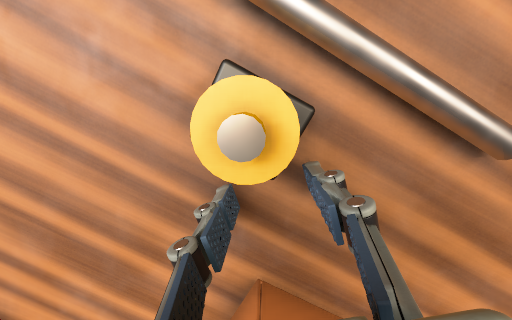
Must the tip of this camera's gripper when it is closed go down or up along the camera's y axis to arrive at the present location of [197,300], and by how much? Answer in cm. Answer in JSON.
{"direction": "down", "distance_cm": 3.4}

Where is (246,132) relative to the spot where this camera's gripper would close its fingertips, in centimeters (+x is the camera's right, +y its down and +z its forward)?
(-1.5, -4.0, -6.9)

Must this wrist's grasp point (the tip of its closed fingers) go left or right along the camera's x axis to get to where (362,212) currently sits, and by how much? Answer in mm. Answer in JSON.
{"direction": "right", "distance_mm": 35}

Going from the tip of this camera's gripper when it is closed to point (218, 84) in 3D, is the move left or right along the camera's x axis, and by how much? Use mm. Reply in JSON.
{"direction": "left", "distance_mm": 29}

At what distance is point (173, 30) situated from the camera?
0.521ft

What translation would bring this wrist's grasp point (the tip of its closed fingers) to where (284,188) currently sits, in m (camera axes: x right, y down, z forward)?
(0.013, -0.004, 0.020)

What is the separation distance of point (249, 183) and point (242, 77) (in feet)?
0.177

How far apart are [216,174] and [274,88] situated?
5.3 centimetres

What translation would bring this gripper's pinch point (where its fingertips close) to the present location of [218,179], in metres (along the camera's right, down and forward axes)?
(-0.043, -0.012, 0.021)

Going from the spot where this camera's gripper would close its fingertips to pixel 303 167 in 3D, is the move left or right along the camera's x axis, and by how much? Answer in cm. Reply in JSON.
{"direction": "right", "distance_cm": 2.7}

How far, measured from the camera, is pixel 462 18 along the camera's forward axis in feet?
0.484

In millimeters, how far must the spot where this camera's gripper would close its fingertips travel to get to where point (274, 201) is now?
26

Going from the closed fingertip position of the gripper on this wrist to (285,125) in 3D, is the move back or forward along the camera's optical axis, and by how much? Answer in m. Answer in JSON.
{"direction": "back", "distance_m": 0.057}

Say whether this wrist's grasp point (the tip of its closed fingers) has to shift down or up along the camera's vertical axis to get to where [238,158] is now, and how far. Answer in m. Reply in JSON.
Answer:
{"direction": "up", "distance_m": 0.029}

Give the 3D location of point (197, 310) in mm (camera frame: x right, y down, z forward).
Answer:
(-25, 66, 97)

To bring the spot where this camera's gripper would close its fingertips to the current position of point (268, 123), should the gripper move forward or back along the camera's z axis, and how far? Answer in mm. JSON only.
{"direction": "back", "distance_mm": 57}

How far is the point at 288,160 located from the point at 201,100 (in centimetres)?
5.3

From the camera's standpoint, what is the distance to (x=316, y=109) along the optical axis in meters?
0.169

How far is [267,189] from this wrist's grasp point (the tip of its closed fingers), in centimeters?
2.1

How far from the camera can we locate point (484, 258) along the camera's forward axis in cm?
19.6
